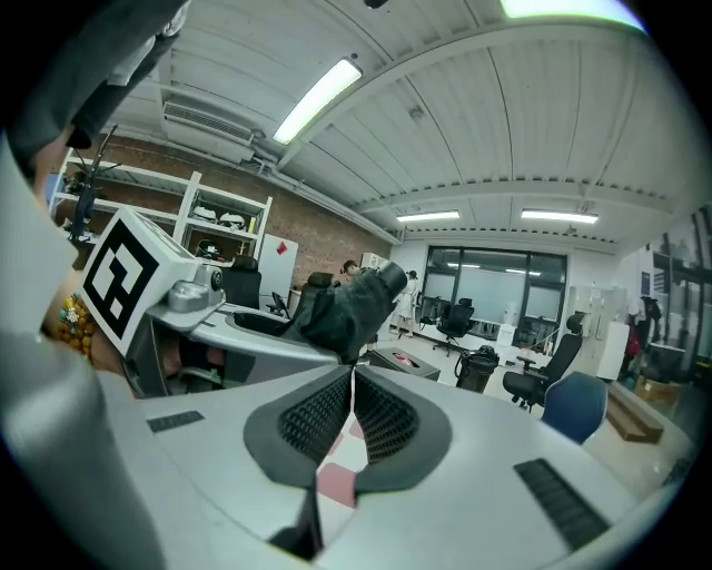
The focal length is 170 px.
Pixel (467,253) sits 13 feet from the camera.
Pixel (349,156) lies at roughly 7 feet from the camera.
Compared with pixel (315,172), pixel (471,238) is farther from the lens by 3 feet.
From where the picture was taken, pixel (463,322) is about 11 feet away.
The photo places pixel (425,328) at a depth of 14 feet.
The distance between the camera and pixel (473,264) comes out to 13 feet.
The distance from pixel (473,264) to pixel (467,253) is 1 foot.
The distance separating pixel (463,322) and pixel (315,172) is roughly 14 feet.
